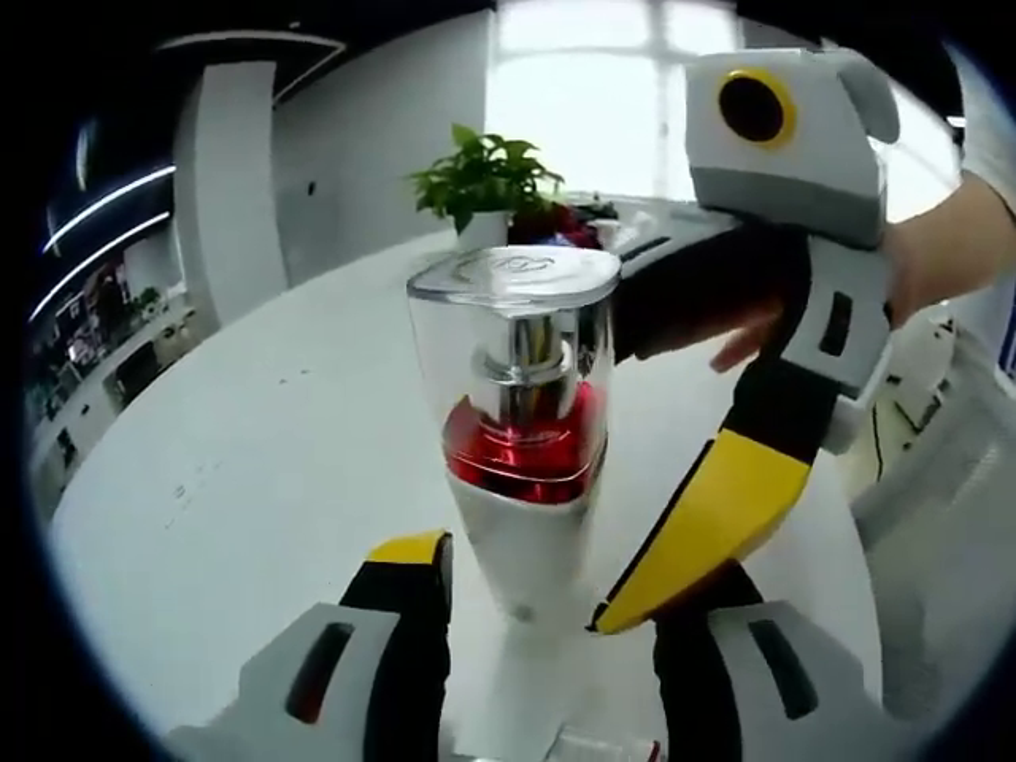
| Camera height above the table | 18.1 cm |
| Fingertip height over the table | 6.9 cm |
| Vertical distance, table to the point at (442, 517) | 0.0 cm |
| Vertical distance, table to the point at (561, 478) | 12.4 cm |
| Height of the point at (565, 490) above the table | 12.1 cm |
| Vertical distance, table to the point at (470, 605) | 0.0 cm |
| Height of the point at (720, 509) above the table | 13.2 cm |
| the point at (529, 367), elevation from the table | 15.0 cm |
